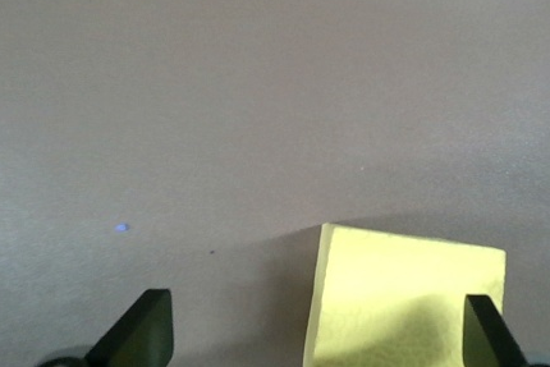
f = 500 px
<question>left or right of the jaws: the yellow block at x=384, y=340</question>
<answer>Right for the yellow block at x=384, y=340.</answer>
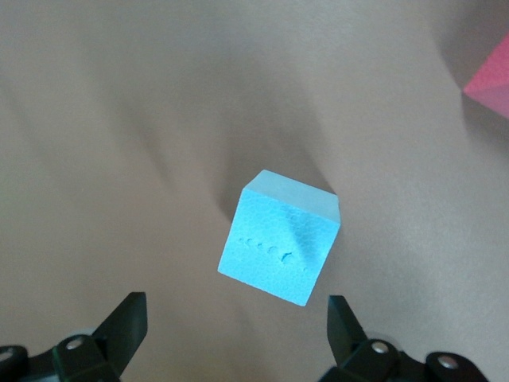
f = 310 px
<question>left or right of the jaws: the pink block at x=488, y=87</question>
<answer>Right for the pink block at x=488, y=87.</answer>
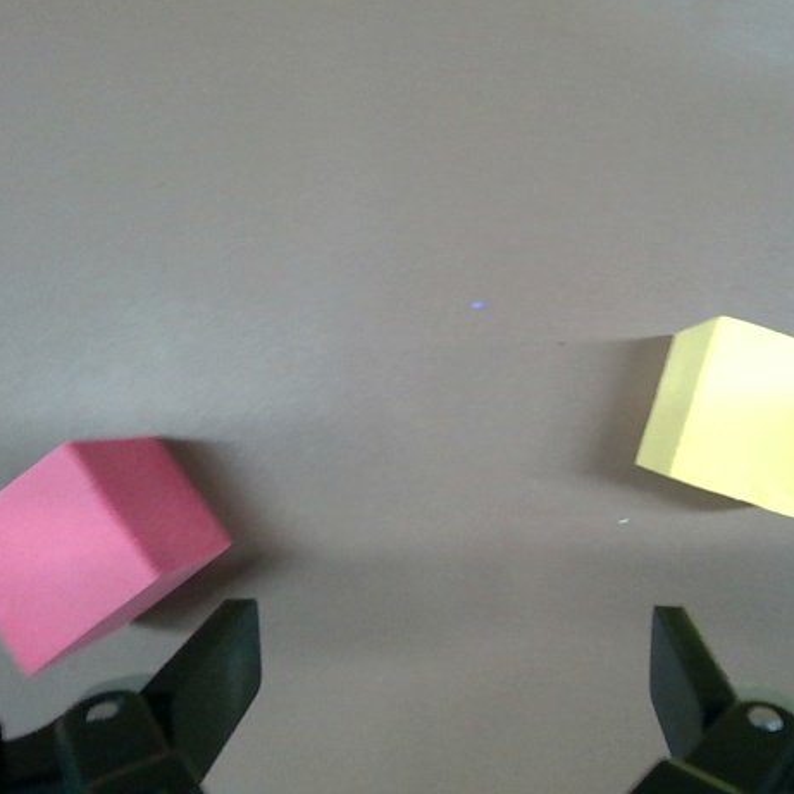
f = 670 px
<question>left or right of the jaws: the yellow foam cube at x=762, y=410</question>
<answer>Right for the yellow foam cube at x=762, y=410.</answer>
